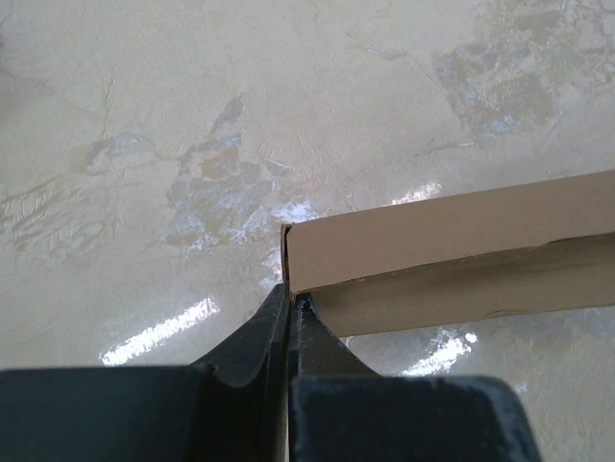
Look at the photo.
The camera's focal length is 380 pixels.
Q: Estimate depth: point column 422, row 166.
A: about 10.4 inches
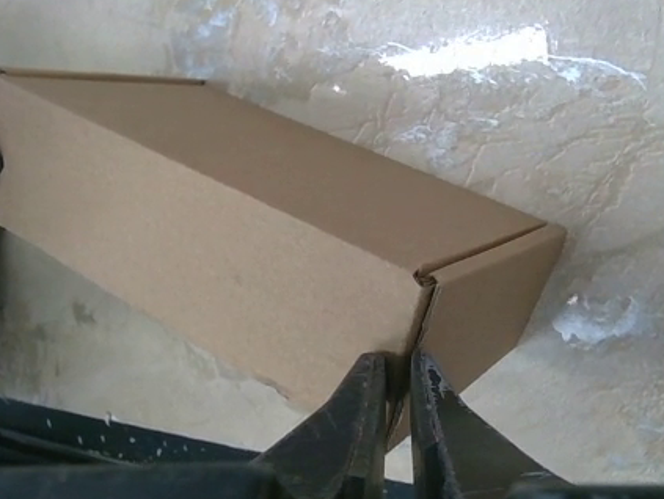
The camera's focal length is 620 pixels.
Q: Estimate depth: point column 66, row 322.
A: about 16.2 inches
